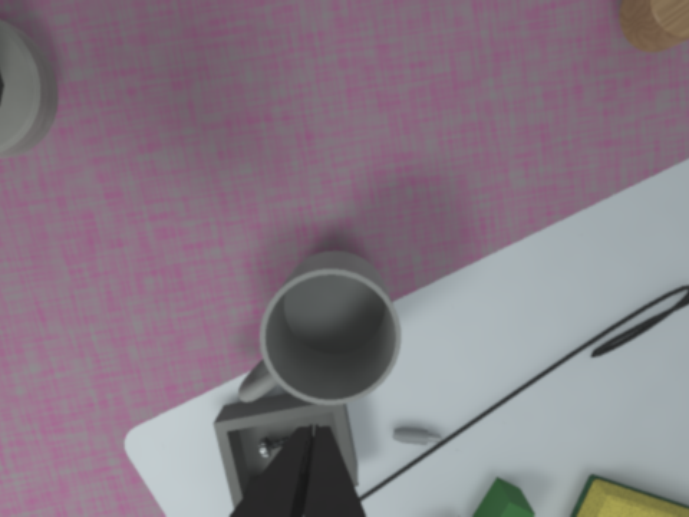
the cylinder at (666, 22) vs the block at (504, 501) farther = The block.
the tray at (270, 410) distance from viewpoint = 32 cm.
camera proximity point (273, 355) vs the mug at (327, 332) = Point (273, 355).
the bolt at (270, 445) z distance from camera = 33 cm.
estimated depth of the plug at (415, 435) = 33 cm.
